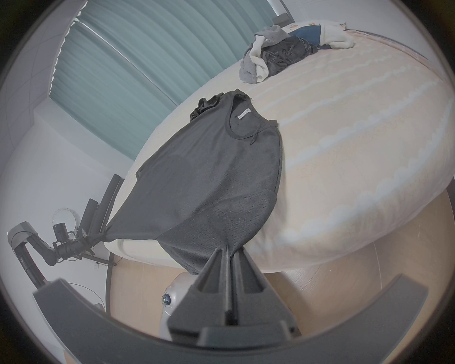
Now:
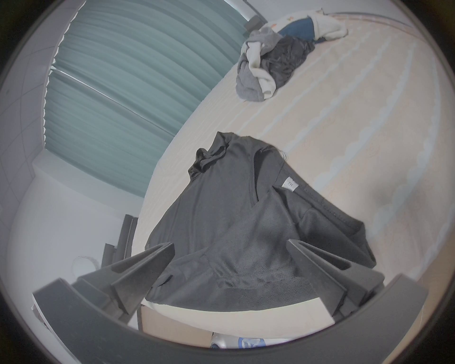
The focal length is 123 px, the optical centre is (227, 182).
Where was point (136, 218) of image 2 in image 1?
[123, 178]
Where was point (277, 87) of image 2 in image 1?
[270, 74]
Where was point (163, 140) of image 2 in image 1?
[166, 108]
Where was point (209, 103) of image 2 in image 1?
[217, 80]
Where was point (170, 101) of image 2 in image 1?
[182, 71]
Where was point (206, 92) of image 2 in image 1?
[219, 70]
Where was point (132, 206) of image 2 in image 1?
[122, 167]
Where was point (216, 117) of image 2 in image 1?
[217, 92]
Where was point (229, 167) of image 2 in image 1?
[213, 125]
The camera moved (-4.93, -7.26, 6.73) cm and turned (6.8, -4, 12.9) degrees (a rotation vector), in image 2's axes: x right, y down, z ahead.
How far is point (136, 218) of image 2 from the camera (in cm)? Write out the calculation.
Same point in image 1: (123, 178)
Lens distortion: too large to triangulate
Depth: about 198.3 cm
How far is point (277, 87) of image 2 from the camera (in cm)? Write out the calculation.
Same point in image 1: (270, 74)
Lens distortion: too large to triangulate
Depth: about 25.2 cm
